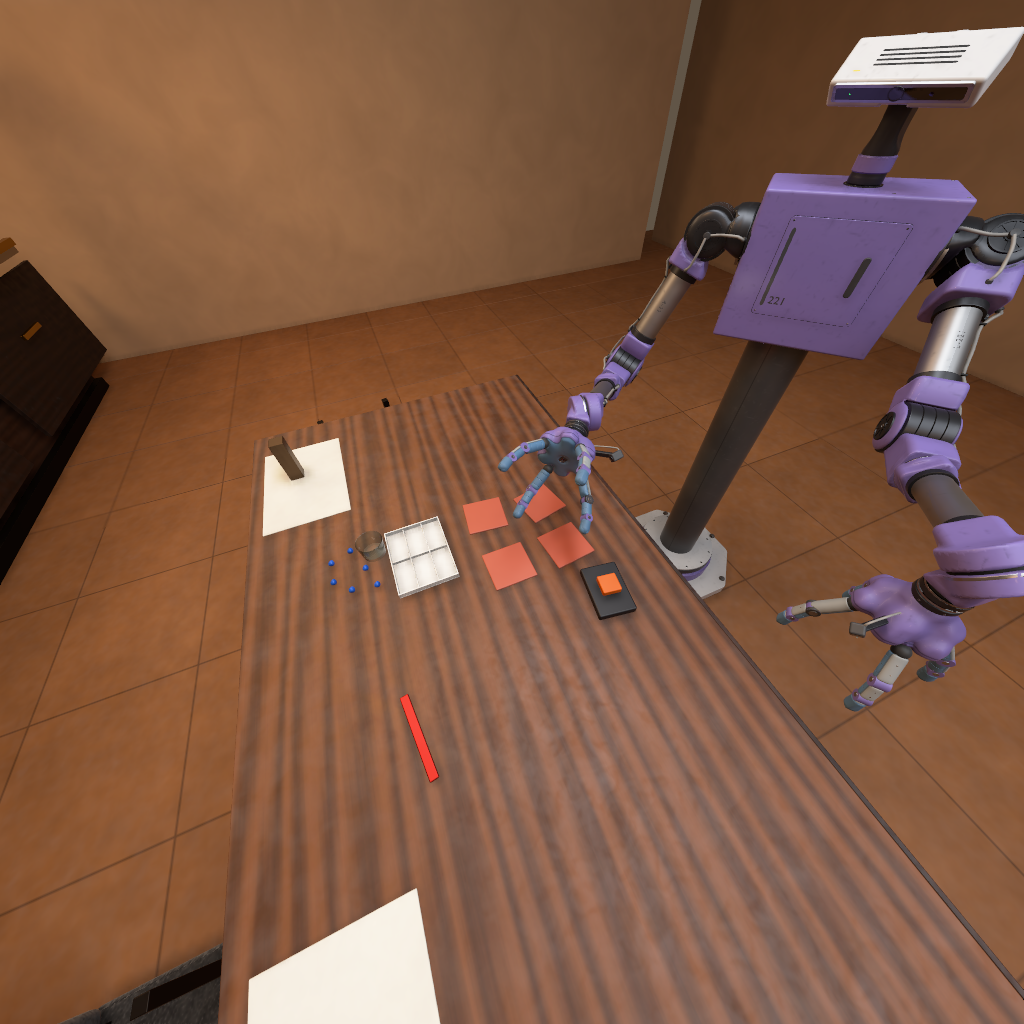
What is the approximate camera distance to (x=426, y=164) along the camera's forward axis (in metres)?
3.29

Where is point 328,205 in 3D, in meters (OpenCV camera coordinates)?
(-1.592, -2.659, 3.229)

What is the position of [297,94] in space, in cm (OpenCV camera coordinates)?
(-158.3, -308.1, 274.7)

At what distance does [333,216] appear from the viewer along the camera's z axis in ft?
10.80

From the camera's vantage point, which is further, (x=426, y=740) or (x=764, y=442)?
(x=764, y=442)

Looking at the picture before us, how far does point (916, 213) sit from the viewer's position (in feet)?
2.30

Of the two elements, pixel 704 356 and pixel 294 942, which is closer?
pixel 294 942

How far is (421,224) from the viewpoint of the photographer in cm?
357.1

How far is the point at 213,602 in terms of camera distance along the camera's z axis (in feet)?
5.84

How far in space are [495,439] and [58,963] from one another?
6.488 ft

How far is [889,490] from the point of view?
2084mm

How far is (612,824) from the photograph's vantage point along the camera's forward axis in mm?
617

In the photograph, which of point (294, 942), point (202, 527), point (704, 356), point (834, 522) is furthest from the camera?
point (704, 356)

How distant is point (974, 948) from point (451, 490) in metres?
1.23

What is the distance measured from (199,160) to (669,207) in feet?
16.13

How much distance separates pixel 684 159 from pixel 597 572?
576.6cm

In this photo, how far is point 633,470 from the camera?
225.7cm

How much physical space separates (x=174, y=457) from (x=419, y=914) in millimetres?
3024

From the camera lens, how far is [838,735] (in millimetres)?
1346

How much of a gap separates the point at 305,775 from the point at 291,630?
30.3cm

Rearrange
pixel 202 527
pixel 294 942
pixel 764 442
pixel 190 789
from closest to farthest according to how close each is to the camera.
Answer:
pixel 294 942, pixel 190 789, pixel 202 527, pixel 764 442

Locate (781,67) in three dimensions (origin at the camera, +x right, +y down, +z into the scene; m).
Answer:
(2.353, -3.881, 3.250)
